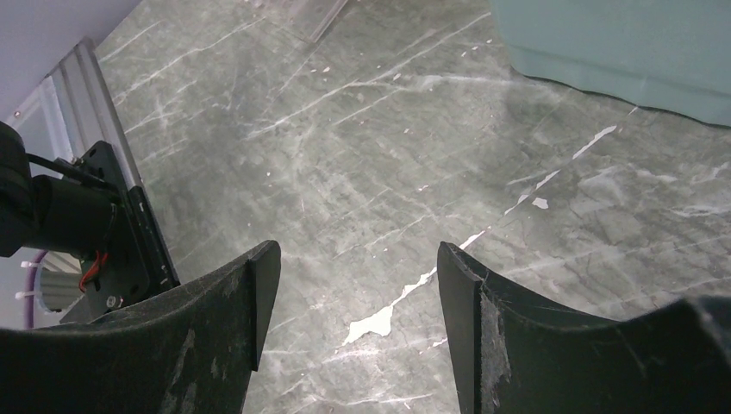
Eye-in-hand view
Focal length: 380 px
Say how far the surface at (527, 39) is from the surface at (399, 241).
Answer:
14.3 cm
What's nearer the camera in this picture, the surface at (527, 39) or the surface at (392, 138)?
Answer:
The surface at (527, 39)
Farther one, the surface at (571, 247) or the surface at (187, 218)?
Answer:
The surface at (187, 218)
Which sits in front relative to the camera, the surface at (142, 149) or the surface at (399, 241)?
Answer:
The surface at (399, 241)
